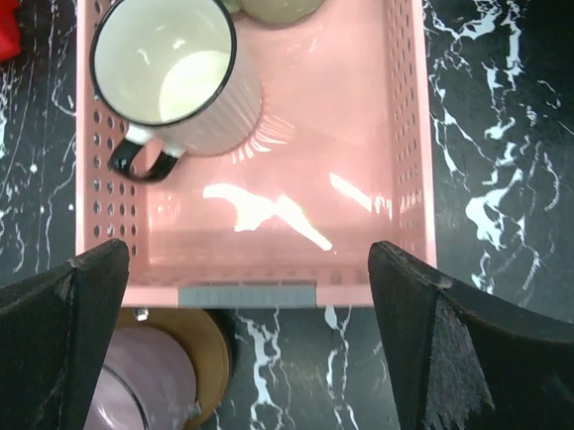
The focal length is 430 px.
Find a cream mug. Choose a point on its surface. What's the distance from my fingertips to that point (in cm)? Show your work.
Where the fingertips would meet: at (245, 250), depth ≈ 14.9 cm
Cream mug: at (143, 53), depth ≈ 25.7 cm
Ahead = object depth - fingertip depth = 25.7 - 14.9 = 10.8 cm
Right of the fingertips ≈ -6.7 cm
Down from the fingertips ≈ -10.5 cm
Distance = √(ahead² + right² + down²) = √(10.8² + (-6.7)² + (-10.5)²) = 16.5 cm
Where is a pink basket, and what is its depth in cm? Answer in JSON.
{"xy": [251, 232], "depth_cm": 32.8}
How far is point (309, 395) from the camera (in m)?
0.318
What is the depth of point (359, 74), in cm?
32.2
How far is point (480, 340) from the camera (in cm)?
7.3
